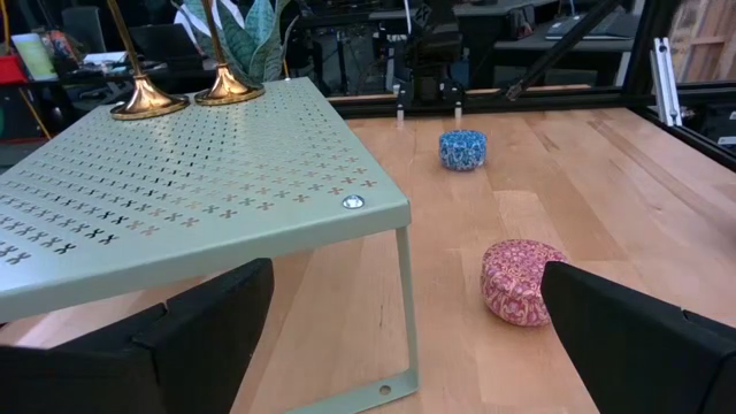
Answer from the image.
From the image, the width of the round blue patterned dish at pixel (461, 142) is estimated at 5.9 cm.
